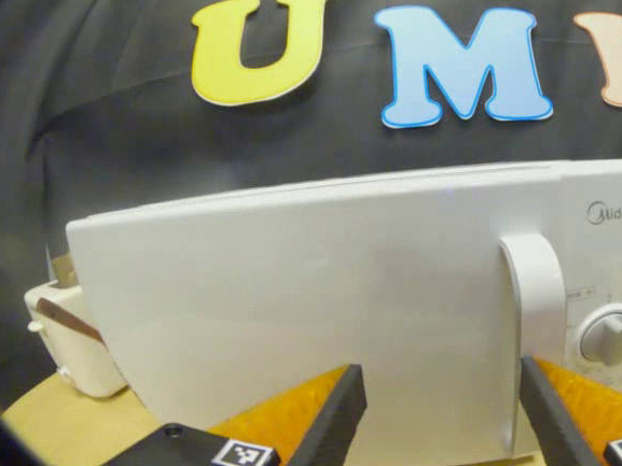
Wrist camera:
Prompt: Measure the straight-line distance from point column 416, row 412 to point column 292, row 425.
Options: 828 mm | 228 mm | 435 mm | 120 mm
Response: 120 mm

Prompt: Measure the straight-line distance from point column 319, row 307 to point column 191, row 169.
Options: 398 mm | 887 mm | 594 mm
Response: 594 mm

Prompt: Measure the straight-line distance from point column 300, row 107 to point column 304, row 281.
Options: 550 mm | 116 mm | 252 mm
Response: 550 mm

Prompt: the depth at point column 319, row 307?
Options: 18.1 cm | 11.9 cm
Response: 18.1 cm

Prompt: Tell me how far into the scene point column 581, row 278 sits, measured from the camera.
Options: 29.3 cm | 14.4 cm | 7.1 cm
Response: 14.4 cm

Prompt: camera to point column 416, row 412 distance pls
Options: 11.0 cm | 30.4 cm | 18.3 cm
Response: 18.3 cm

